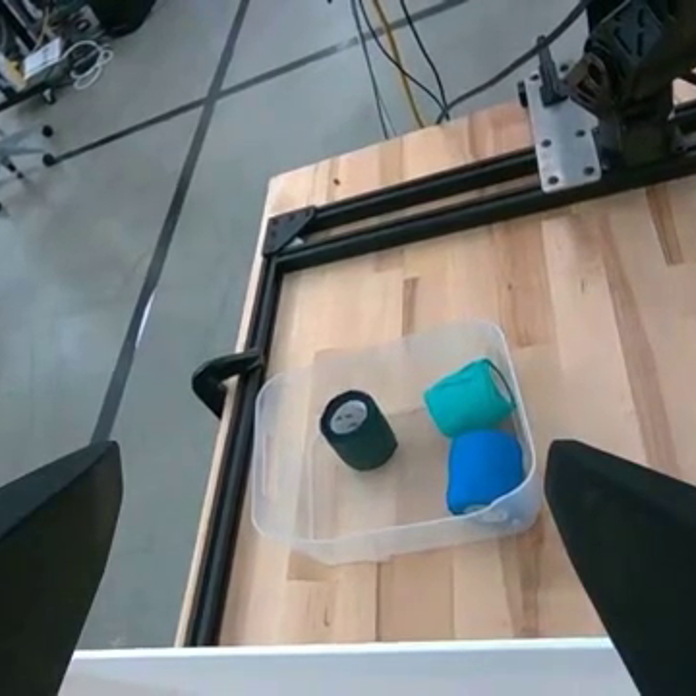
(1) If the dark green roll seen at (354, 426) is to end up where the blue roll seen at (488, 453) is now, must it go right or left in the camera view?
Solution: right
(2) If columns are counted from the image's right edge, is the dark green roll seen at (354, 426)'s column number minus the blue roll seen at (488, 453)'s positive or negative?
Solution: positive
